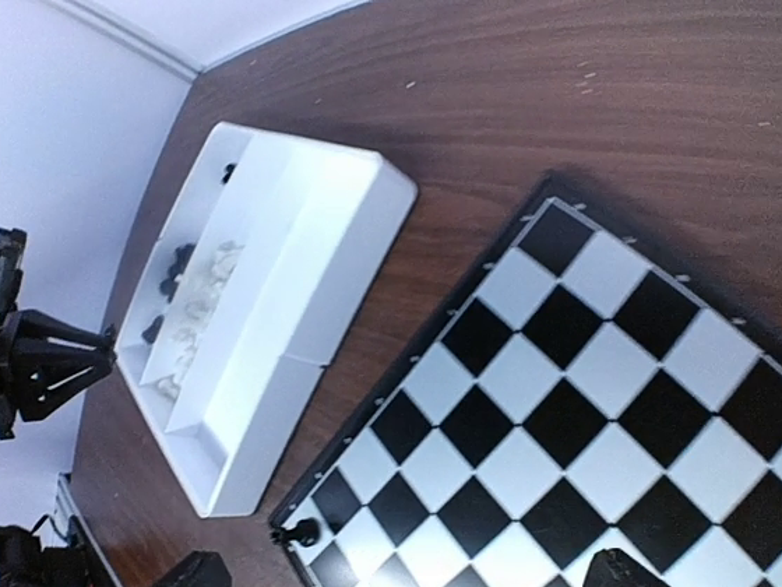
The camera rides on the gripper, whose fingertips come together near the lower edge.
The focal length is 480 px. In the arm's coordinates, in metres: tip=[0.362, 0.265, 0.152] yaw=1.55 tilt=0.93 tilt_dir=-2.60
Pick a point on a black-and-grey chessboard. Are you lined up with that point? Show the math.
Black-and-grey chessboard: at (585, 404)
Going straight down, the gripper lands at: (570, 529)
Offset right in the image ~ 0.011 m
Offset up in the image ~ 0.054 m
Image right, in the arm's axes = (cos(yaw), sin(yaw)) = (cos(1.55), sin(1.55)) = (0.021, 1.000)
Image up, in the arm's axes = (-sin(yaw), cos(yaw)) = (-1.000, 0.021)
Move = offset right * image right + offset up * image up = 0.011 * (0.021, 1.000) + 0.054 * (-1.000, 0.021) = (-0.054, 0.012) m
Target = tip + move = (0.362, 0.265) + (-0.054, 0.012) = (0.308, 0.277) m
Length of the move = sqrt((-0.054)**2 + 0.012**2) = 0.055 m
Lined up (within 0.02 m)? 0.055 >= 0.02, so no
